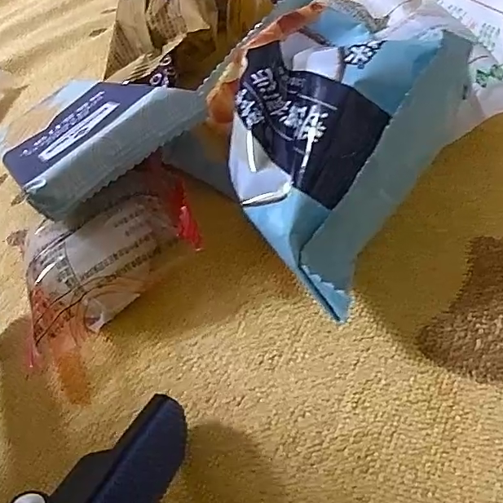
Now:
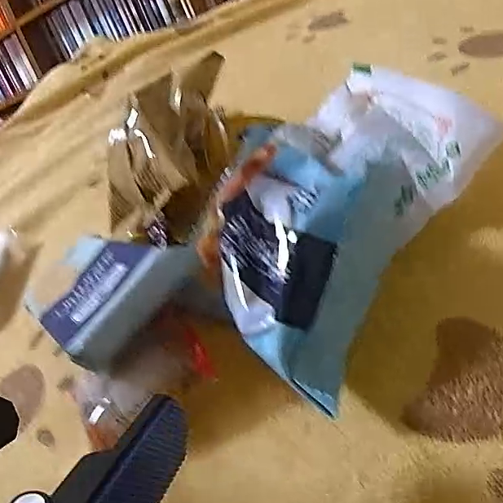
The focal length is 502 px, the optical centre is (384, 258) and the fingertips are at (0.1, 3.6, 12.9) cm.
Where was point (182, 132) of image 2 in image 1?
out of view
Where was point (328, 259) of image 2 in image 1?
[376, 125]
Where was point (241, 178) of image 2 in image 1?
[277, 30]
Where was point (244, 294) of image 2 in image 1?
[255, 156]
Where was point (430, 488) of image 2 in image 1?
[437, 431]
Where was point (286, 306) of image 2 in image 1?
[311, 171]
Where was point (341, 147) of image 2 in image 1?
[390, 29]
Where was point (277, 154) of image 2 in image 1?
[323, 14]
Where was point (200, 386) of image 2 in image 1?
[177, 254]
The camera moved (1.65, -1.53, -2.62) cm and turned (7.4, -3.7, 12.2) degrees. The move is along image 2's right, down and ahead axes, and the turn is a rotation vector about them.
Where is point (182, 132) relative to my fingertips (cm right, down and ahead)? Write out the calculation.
Match in image 1: out of view, so can't triangulate
Depth by eye ≈ 22.3 cm
Right of the camera ≈ -9.7 cm
Down from the camera ≈ -6.1 cm
Offset = (right, down, depth) − fingertips = (-9.7, -6.1, 22.3) − (0.1, 3.6, 12.9) = (-9.8, -9.7, 9.4) cm
Between the fingers? no
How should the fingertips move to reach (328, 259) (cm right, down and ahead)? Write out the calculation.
Match in image 1: (376, 125)
Lens distortion: small
Corrected for the turn = (376, 125) rotated by (-7.4, 3.7, -12.2) degrees = (388, 193)
Disparity in y = 193 − 259 = -66 px
Pixels from centre = 193 − 258 = -65 px
Depth = (focal length × move down − pixels from centre × move ahead) ÷ disparity = (502 × (-1.53) − (-65) × (-2.62)) ÷ (-66) = (-768.06 − 170.3) ÷ (-66) = -938.36 ÷ (-66) = 14.2 cm
Right of the camera = (x − centre x) × depth ÷ focal length = (328 − 384) × 14.2 ÷ 502 = -1.6 cm
Down from the camera = (y − centre y) × depth ÷ focal length = (259 − 258) × 14.2 ÷ 502 = 0.0 cm
Offset = (right, down, depth) − fingertips = (-1.6, 0.0, 14.2) − (0.1, 3.6, 12.9) = (-1.7, -3.6, 1.3) cm
Between the fingers? no
